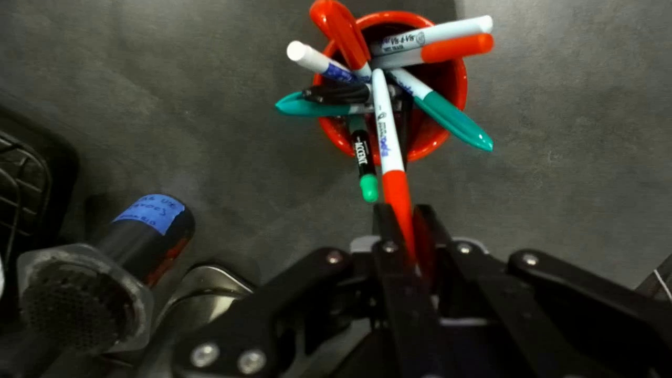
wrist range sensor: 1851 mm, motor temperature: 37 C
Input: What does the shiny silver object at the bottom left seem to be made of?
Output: Metal
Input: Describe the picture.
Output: A black robotic gripper holds a marker with a red cap over a red cup full of markers on a dark gray surface, with a few other objects at the left.
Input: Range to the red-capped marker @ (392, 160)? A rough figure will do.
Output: ~19 cm
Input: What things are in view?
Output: A red cup of markers, a black cylindrical container with blue tape, a metallic object, a black slotted object and a black gripper are in view.
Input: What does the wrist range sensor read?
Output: The wrist range sensor reads 1851 mm.
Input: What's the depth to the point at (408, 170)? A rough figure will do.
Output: ~33 cm
